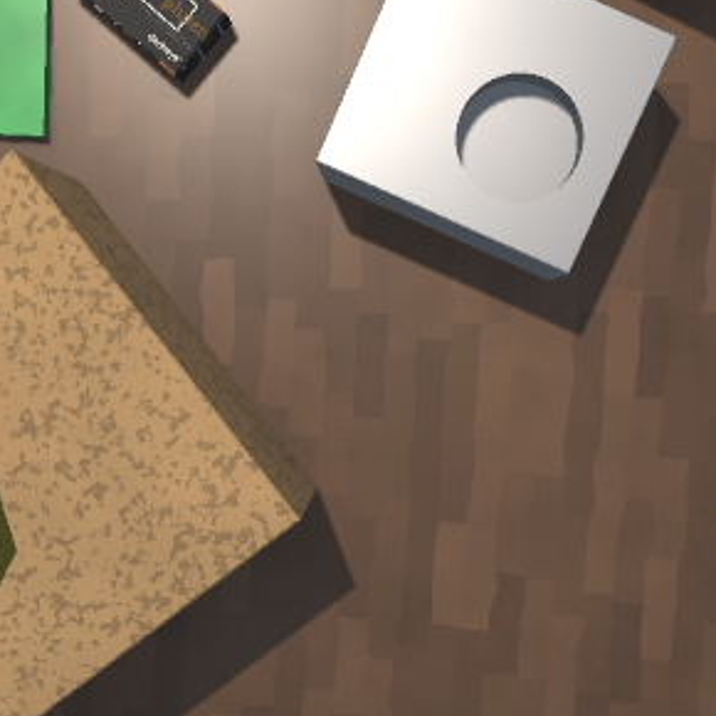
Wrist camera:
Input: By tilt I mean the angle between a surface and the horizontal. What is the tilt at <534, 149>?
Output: 0 deg
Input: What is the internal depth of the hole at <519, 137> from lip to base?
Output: 1.0 cm
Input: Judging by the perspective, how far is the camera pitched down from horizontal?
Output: 87 deg
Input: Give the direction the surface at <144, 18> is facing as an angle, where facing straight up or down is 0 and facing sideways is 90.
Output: 0 deg
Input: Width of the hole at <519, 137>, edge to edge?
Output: 4.0 cm
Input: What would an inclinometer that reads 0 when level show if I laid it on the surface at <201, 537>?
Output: 0 deg
